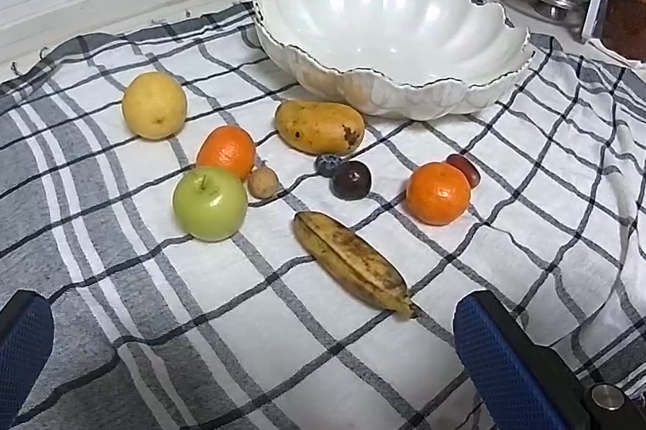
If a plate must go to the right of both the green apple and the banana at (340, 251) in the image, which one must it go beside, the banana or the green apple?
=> the banana
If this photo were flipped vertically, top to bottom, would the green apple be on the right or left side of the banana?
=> left
